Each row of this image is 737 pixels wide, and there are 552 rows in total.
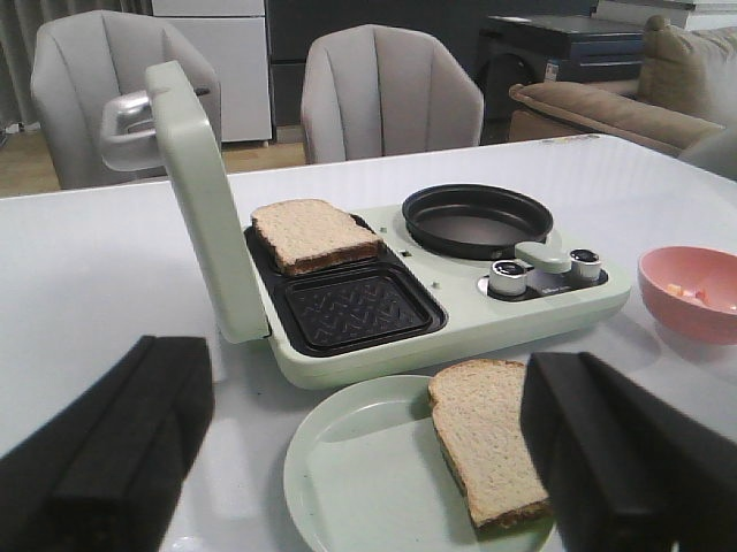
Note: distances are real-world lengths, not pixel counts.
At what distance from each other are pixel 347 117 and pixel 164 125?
1.129 meters

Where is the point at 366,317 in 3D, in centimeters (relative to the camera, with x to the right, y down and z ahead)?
(-0.2, 5.8, 48.1)

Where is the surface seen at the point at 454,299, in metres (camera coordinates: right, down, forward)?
(0.075, 0.044, 0.502)

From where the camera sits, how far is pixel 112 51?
1586 mm

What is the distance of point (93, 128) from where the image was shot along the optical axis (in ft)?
5.129

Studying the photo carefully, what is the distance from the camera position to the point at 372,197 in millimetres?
857

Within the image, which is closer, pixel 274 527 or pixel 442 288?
pixel 274 527

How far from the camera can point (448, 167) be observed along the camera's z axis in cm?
98.4

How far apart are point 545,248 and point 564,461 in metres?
0.445

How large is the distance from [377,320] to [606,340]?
23.7cm

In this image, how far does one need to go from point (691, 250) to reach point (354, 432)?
0.415 m

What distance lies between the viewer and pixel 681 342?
1.813ft

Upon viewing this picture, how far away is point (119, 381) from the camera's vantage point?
0.091 metres

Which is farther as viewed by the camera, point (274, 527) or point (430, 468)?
point (430, 468)

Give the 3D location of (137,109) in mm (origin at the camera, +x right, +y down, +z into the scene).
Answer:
(-182, -111, 448)

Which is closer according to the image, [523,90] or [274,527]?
[274,527]

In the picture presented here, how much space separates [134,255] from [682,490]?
0.689m

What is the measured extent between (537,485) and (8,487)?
1.145 feet

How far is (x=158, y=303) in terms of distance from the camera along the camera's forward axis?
592 millimetres

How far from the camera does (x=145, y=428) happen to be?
0.080m

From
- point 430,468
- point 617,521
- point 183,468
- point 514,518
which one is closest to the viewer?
point 617,521

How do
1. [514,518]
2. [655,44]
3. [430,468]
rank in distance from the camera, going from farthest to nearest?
1. [655,44]
2. [430,468]
3. [514,518]

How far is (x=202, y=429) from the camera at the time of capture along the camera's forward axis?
3.98 inches
